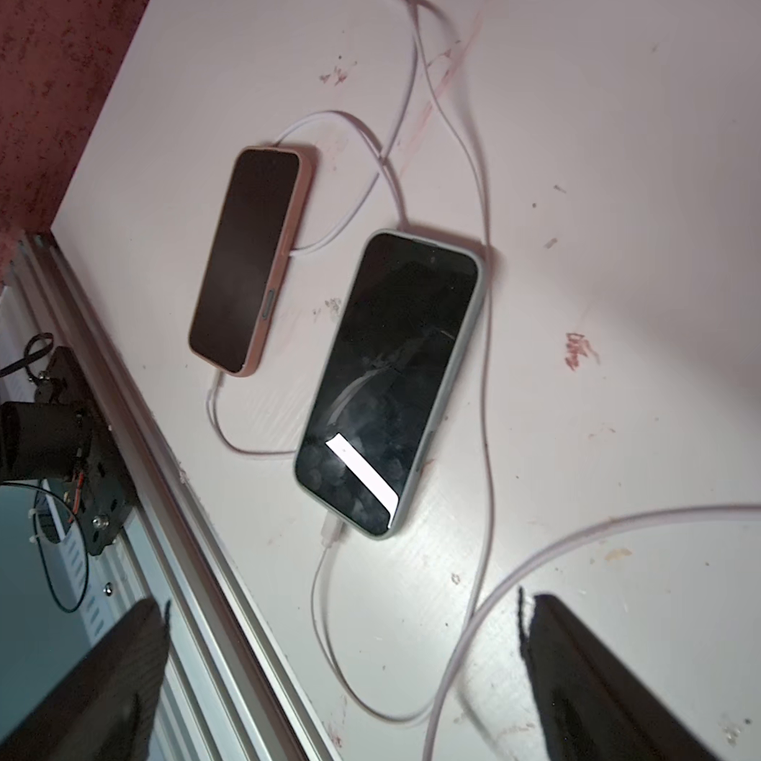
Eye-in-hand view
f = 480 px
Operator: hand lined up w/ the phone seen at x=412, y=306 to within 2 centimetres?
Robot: no
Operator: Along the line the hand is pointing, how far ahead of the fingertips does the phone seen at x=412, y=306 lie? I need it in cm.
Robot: It's 18.1 centimetres.
